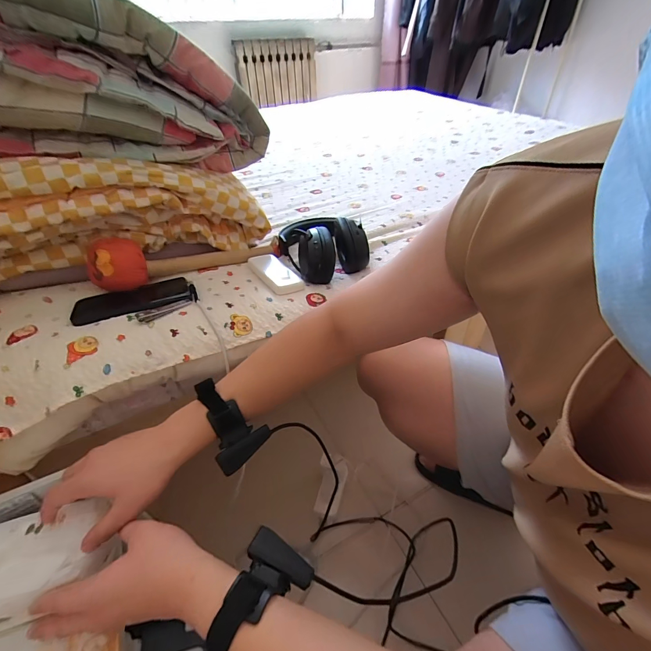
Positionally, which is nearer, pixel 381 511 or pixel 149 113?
pixel 149 113

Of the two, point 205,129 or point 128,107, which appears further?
point 205,129

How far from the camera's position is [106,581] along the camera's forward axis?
0.31 meters

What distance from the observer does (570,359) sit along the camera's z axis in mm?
225

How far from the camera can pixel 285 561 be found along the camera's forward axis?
334 millimetres

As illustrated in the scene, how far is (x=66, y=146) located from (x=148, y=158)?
4.26 inches

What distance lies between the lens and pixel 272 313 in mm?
523

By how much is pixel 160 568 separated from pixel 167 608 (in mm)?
36

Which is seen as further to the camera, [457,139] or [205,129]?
[457,139]

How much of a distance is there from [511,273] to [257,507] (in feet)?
2.39

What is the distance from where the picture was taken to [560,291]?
22.1cm

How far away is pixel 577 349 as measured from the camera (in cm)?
21.9

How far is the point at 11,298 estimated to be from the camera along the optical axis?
20.02 inches

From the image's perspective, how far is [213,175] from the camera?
0.63 metres

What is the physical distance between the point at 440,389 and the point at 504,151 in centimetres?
125.5

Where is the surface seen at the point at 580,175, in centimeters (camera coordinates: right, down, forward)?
(16.0, -9.4, 20.9)

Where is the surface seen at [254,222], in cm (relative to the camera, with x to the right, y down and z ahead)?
(-14.2, -20.4, 66.4)

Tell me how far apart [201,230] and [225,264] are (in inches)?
2.90

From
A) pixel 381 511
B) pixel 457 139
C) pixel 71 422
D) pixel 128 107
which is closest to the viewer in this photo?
pixel 71 422

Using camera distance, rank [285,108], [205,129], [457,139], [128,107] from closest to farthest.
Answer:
1. [128,107]
2. [205,129]
3. [457,139]
4. [285,108]

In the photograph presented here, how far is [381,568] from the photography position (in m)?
0.68

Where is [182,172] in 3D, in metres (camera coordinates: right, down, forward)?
(-0.242, -0.259, 0.567)

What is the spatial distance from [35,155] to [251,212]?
0.32 meters
